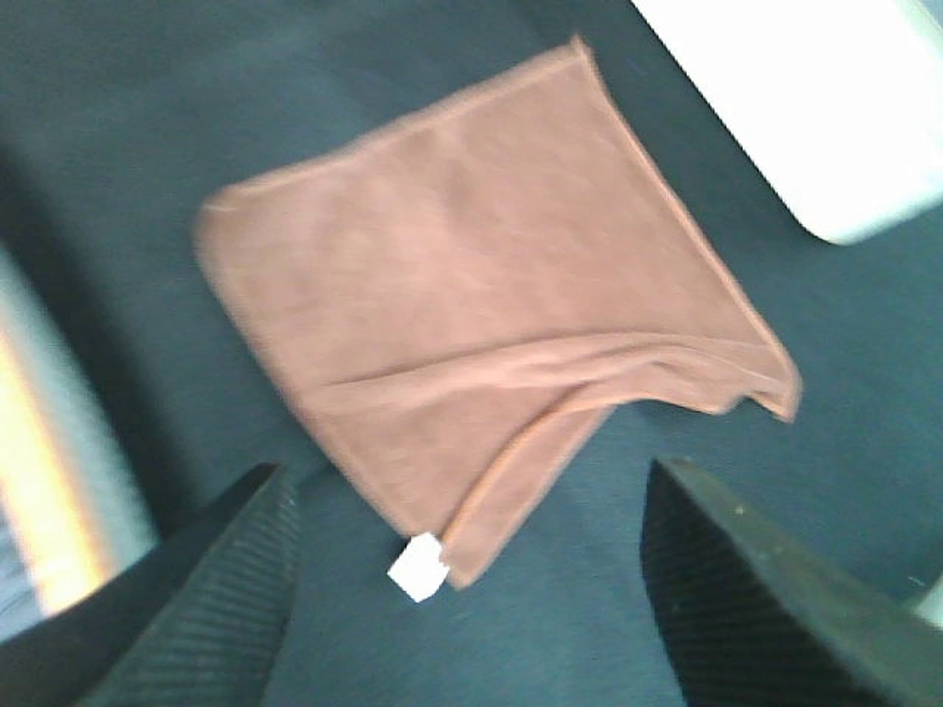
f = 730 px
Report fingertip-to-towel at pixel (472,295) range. ~15.5 inches
